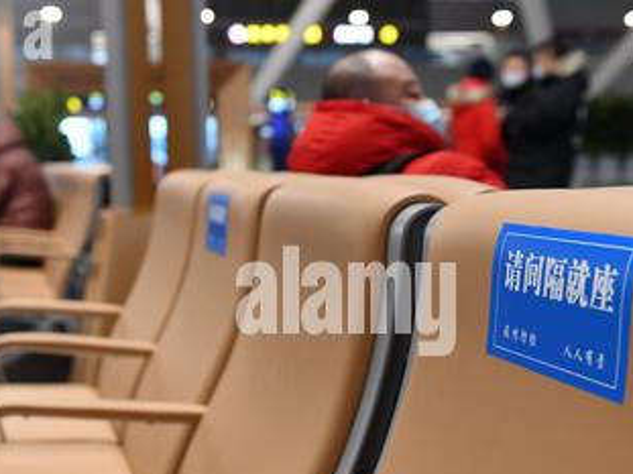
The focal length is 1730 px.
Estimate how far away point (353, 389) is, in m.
2.19
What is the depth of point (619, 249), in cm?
164.7
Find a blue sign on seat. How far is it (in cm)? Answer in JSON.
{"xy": [564, 304], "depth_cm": 171.5}
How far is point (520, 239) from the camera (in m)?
1.80
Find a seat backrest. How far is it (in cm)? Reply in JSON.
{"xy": [285, 381], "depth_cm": 237.3}
